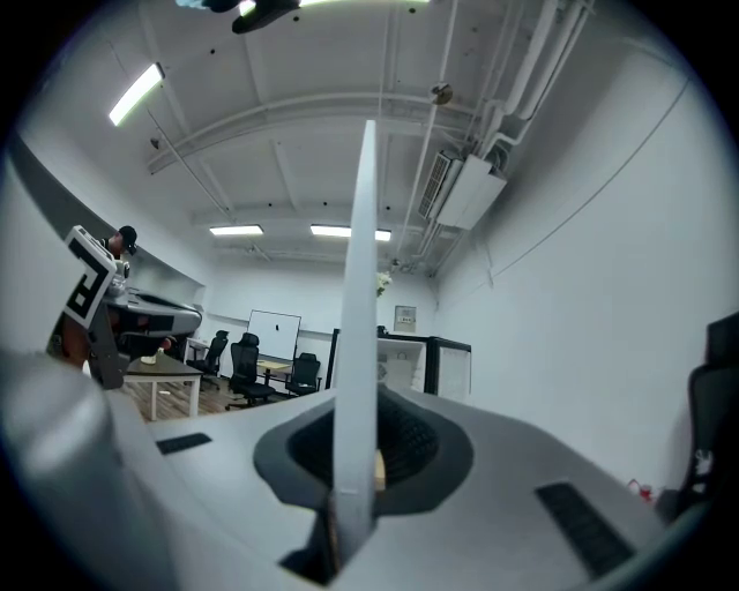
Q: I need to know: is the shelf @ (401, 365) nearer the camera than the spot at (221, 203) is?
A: Yes
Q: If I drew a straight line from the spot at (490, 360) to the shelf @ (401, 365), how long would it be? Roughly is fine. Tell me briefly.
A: About 1.5 m.
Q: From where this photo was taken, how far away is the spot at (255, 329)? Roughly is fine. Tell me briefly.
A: Approximately 3.3 m.
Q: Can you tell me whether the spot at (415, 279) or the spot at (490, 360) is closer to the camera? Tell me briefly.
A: The spot at (490, 360), I think.
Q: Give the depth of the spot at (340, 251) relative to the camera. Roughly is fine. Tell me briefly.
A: 3.6 m or so.
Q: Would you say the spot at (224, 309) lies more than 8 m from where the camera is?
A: No
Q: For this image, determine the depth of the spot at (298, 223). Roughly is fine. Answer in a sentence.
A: The camera is 2.9 m from the spot at (298, 223).
